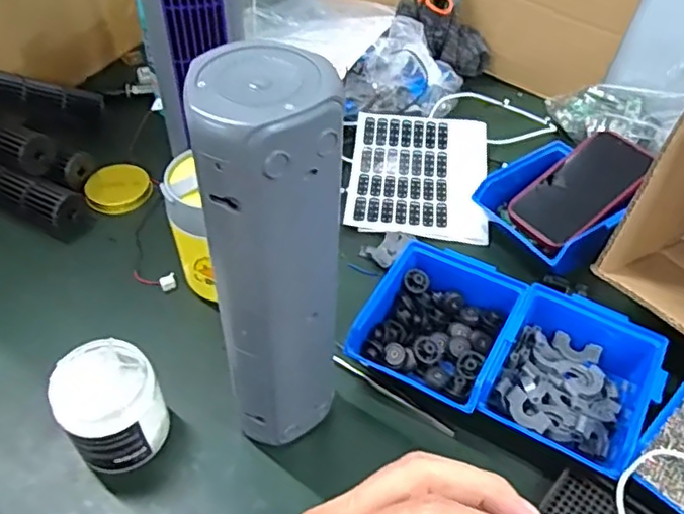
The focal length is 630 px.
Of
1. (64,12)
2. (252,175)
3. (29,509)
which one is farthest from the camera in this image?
(64,12)

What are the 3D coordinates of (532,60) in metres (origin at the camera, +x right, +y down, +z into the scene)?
(0.263, -0.271, 0.863)

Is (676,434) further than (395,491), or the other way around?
(676,434)

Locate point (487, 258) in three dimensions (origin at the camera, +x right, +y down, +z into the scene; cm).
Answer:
(15.7, 0.2, 67.8)

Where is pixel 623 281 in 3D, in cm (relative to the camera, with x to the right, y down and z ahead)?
(24.9, 2.2, 55.4)

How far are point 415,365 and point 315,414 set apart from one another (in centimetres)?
10.6

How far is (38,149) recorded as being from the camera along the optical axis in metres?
0.684

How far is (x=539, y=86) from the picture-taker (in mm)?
873

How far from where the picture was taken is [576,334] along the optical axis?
557mm

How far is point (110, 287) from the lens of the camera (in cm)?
63.5

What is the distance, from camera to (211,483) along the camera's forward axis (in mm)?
488

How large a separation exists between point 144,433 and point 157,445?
2.9cm

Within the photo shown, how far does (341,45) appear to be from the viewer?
0.817 meters

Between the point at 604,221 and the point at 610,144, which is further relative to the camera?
the point at 610,144

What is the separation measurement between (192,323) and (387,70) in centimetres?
38.3

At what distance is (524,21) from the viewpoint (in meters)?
0.854

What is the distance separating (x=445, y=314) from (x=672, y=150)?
23.2cm

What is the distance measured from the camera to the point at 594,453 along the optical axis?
50.5 cm

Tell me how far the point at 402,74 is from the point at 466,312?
364 mm

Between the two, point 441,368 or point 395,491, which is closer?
point 395,491

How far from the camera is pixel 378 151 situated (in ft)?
2.525

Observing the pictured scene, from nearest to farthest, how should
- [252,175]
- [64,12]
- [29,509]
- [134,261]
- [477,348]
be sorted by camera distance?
1. [252,175]
2. [29,509]
3. [477,348]
4. [134,261]
5. [64,12]

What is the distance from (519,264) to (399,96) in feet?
0.953
